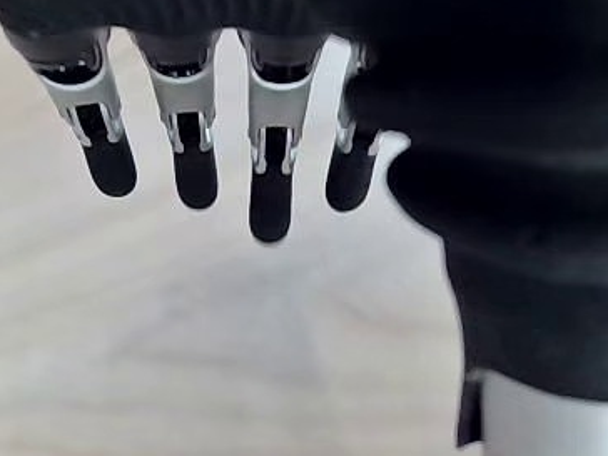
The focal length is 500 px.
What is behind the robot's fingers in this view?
A pale, faintly streaked surface is behind the robot's fingers.
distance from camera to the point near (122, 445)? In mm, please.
251
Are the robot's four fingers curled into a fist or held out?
The four fingers are held out, not curled into a fist.
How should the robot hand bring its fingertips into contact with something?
Slowly and gently, without scraping
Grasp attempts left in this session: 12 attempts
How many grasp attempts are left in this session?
There are 12 attempts left in this session.
